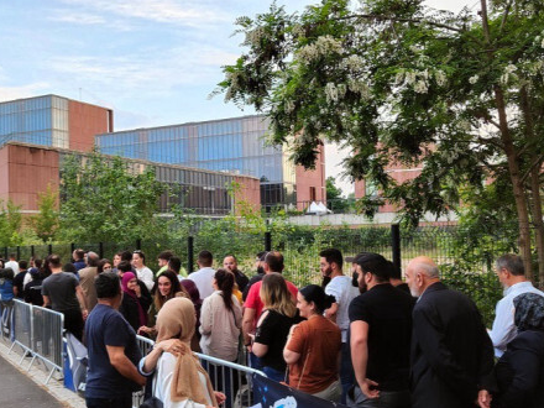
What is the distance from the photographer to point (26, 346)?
40.0 ft

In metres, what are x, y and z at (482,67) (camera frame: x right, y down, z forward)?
(2.51, -1.63, 7.87)

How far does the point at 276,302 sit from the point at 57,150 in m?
68.4

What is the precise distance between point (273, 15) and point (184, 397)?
579 centimetres

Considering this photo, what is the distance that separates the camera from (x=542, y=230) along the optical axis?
8.01 m

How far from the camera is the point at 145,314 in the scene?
8743mm

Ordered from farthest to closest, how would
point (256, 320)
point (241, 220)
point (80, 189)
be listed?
point (80, 189), point (241, 220), point (256, 320)

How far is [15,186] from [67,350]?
59.7 meters

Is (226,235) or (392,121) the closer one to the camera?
(392,121)

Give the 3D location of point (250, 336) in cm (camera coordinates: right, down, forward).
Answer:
(-24, 144, 700)

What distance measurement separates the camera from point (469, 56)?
839 cm

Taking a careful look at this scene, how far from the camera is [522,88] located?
876 centimetres

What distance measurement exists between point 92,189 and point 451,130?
683 inches

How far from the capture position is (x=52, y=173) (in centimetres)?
6920

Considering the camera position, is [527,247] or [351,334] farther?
[527,247]

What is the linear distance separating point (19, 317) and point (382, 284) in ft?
32.6

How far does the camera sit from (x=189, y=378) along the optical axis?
444 cm

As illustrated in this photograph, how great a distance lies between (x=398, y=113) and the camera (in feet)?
28.1

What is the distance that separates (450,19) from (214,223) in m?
10.1

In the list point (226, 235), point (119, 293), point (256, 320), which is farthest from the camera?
point (226, 235)

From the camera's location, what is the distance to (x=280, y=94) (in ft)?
28.2

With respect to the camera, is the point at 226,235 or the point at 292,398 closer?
the point at 292,398

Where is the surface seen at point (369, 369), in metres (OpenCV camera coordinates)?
(0.73, 1.24, 4.91)
